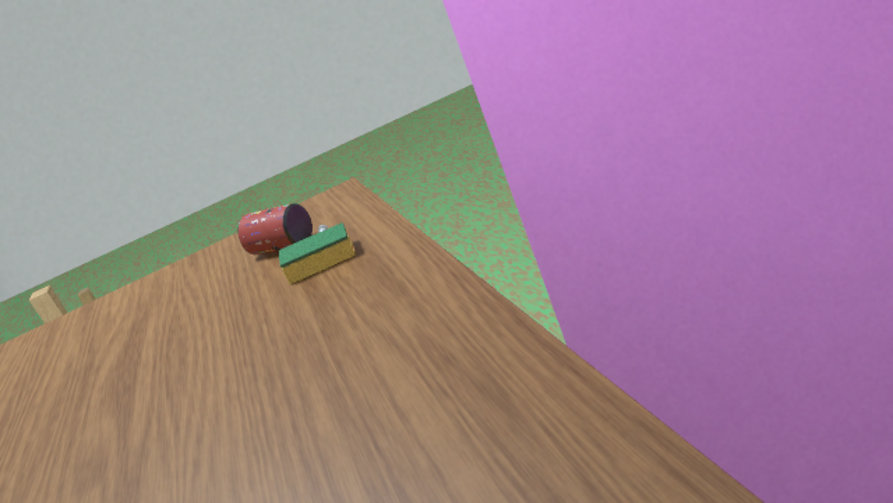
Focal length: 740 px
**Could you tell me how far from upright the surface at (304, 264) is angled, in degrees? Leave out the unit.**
1

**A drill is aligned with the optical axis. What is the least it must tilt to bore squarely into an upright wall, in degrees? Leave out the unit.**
22

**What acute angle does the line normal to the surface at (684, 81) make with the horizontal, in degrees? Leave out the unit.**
0

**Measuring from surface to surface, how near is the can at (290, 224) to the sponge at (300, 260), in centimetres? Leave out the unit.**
5.6

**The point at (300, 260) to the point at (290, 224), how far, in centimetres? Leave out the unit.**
14.0

